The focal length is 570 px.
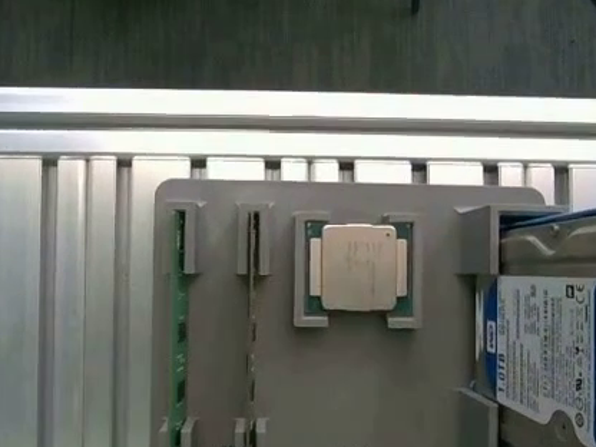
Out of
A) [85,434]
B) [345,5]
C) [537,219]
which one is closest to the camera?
[537,219]

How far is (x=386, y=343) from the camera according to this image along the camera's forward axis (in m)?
0.29

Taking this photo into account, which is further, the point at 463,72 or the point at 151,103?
the point at 463,72

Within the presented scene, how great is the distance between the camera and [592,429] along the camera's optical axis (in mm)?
194

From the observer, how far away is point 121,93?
30.5 cm

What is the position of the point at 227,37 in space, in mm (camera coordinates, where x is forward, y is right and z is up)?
(1175, -147, 381)

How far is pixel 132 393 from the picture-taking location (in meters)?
0.29

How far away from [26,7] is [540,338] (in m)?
1.22

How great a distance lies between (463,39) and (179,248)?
111.8 centimetres

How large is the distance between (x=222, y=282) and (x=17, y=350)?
113 millimetres

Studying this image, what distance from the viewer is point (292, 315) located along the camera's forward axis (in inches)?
11.48

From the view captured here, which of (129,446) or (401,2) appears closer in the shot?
(129,446)

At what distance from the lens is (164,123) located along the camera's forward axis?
1.016ft

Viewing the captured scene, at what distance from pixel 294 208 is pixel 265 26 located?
97.6cm

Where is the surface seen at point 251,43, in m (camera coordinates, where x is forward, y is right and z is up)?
(1.179, -0.097, 0.369)

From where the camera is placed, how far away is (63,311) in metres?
0.29

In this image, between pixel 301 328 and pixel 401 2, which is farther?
pixel 401 2

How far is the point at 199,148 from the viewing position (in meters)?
0.30

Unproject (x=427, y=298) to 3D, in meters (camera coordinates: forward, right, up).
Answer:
(0.300, 0.068, -0.040)

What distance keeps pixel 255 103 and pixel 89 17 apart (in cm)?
99.8

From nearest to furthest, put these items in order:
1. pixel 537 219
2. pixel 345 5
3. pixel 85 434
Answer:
pixel 537 219, pixel 85 434, pixel 345 5

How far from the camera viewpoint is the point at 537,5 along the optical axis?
1259 mm

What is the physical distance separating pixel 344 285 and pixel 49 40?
108.2 centimetres
